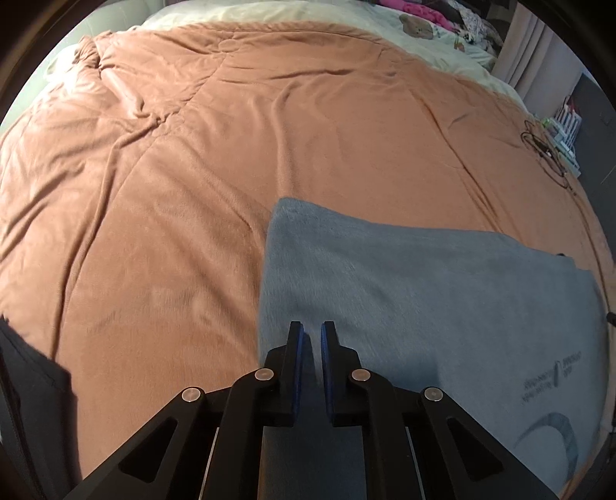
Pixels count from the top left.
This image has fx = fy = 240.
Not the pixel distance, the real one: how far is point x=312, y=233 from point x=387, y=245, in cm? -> 5.7
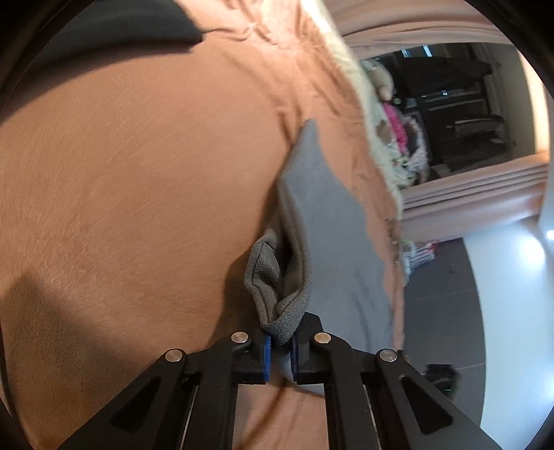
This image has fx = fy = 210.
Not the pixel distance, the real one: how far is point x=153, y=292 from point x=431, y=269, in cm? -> 226.1
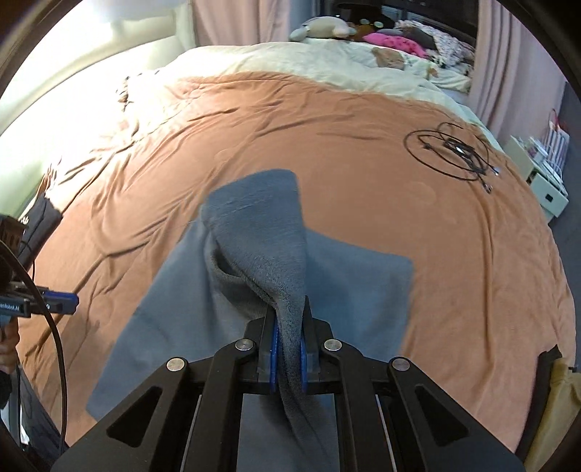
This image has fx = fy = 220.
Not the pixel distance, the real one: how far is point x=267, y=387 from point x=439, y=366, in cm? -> 20.8
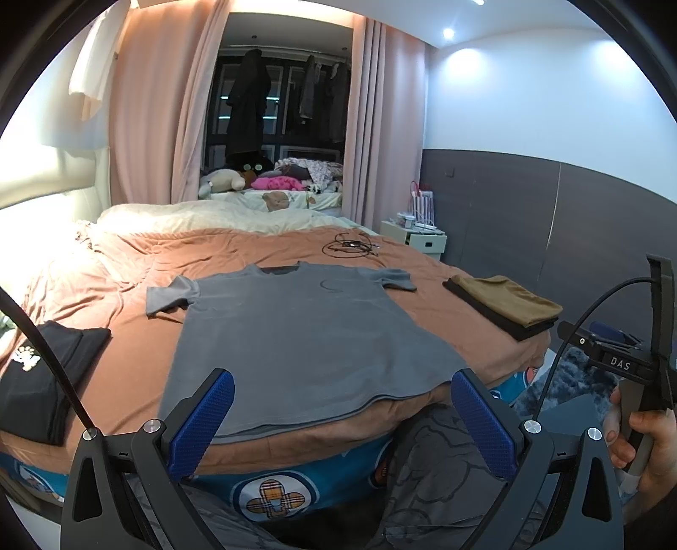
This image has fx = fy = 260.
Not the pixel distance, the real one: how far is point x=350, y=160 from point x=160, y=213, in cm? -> 138.8
